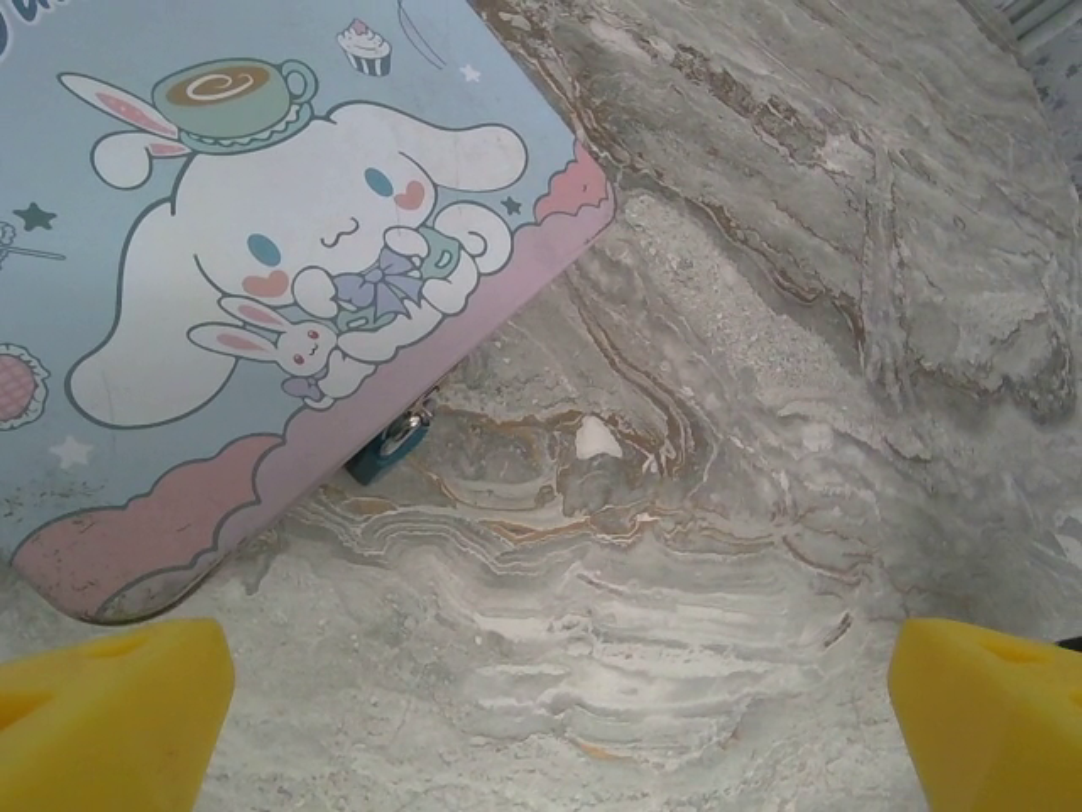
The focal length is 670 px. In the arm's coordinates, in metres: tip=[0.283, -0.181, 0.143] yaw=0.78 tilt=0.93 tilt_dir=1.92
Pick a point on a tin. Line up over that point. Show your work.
Tin: pixel (254, 203)
Going straight down, the gripper lands at: (346, 660)
Offset right in the picture ≈ -0.049 m
Offset up in the picture ≈ 0.094 m
Picture right, in the arm's axes = (cos(yaw), sin(yaw)) = (cos(0.78), sin(0.78)) = (0.711, 0.703)
Picture up, in the arm's axes = (-sin(yaw), cos(yaw)) = (-0.703, 0.711)
Move = offset right × picture right + offset up × picture up = -0.049 × (0.711, 0.703) + 0.094 × (-0.703, 0.711) = (-0.101, 0.032) m
Target = tip + move = (0.283, -0.181) + (-0.101, 0.032) = (0.182, -0.149) m
Distance to move = √((-0.101)² + 0.032²) = 0.106 m
Lined up before the move (within 0.02 m)? 0.106 ≥ 0.02, so no
